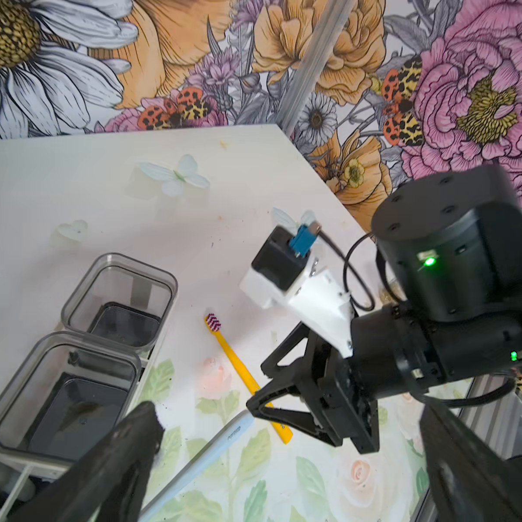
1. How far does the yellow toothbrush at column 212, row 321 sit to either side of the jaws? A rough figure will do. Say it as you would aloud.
Left eleven centimetres.
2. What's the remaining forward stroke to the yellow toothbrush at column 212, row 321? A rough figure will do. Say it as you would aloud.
Twenty-five centimetres.
